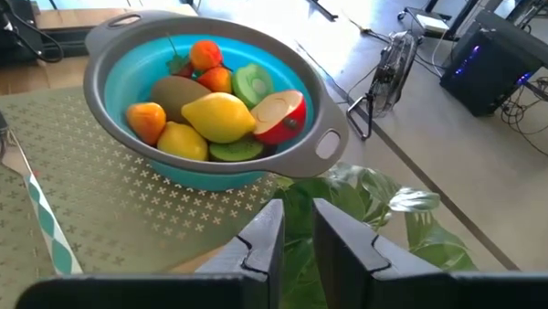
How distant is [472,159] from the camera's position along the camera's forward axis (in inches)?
80.27

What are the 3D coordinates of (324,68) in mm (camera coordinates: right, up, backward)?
(407, 693, -2382)

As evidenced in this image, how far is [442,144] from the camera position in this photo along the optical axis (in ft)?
6.788

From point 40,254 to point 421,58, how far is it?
329.6 cm

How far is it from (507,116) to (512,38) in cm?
60.8

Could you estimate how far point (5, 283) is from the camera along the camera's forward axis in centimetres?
19.0

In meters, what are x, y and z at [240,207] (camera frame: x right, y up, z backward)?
(-0.030, -0.048, -0.269)

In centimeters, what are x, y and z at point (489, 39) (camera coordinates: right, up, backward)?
(166.4, 88.7, -227.6)

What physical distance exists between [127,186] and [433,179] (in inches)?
75.45

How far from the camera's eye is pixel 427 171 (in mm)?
1851

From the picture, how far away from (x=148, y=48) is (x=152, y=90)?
4.1cm

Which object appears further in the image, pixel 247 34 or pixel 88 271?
pixel 247 34

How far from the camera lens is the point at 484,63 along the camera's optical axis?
7.622 ft

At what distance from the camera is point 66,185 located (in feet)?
0.796

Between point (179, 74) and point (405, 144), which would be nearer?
point (179, 74)

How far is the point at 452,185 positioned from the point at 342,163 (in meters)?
1.878

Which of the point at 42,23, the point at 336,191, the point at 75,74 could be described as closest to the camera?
the point at 336,191

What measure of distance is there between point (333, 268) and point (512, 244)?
2.078 m

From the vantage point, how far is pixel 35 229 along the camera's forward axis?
215 mm

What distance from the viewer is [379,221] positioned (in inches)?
9.22

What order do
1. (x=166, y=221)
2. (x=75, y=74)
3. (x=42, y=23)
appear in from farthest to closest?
(x=42, y=23), (x=75, y=74), (x=166, y=221)

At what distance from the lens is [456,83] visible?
99.89 inches
